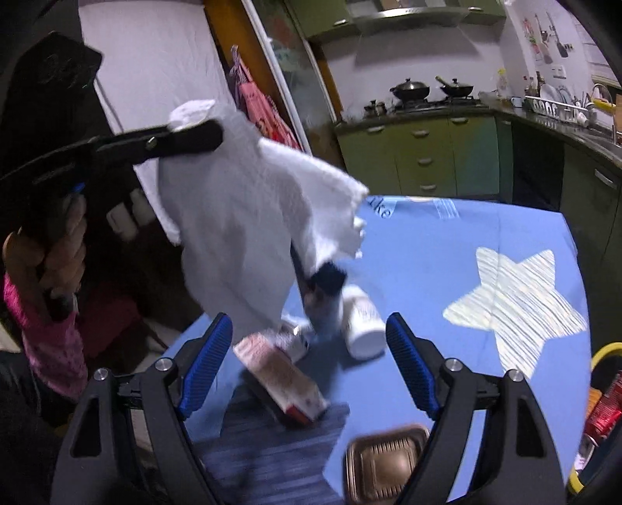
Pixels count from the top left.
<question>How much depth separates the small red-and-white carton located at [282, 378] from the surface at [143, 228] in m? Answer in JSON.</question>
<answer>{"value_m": 1.141}</answer>
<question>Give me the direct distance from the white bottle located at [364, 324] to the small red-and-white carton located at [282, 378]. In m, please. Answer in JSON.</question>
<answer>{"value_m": 0.095}</answer>
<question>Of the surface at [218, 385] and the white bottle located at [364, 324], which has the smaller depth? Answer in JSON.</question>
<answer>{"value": "white bottle located at [364, 324]"}</answer>
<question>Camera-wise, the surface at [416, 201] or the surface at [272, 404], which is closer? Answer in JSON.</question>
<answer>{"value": "surface at [272, 404]"}</answer>
